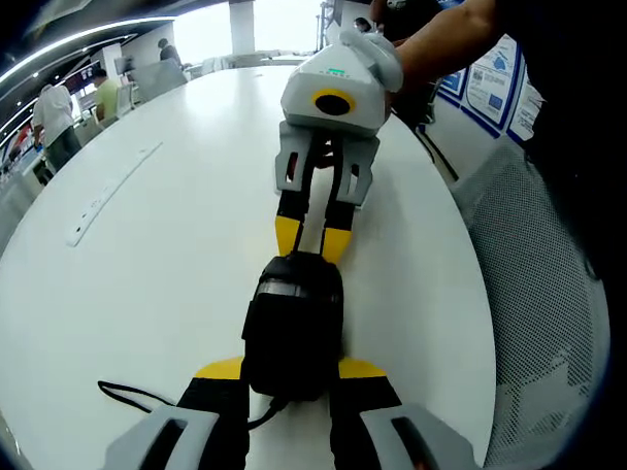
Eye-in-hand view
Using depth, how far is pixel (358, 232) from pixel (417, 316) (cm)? 11 centimeters
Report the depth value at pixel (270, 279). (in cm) 10 centimeters
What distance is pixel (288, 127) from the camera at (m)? 0.17 meters
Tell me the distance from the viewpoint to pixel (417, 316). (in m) 0.18 meters
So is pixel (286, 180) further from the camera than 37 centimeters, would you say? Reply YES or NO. NO
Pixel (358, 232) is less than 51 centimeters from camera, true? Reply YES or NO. YES
